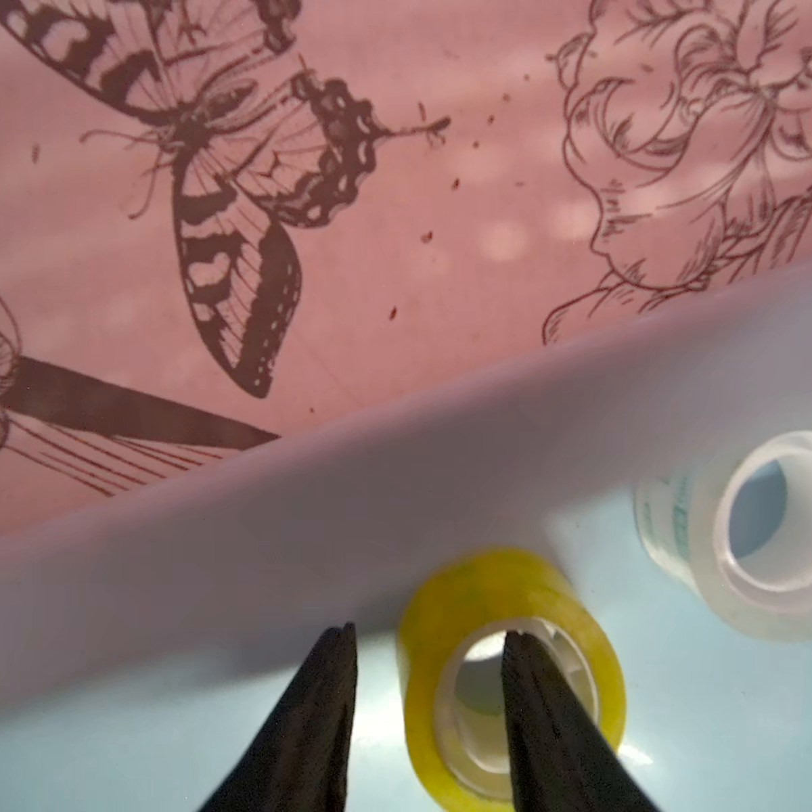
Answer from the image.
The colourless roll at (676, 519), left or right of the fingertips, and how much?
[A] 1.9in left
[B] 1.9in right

B

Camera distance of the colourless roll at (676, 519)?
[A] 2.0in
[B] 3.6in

B

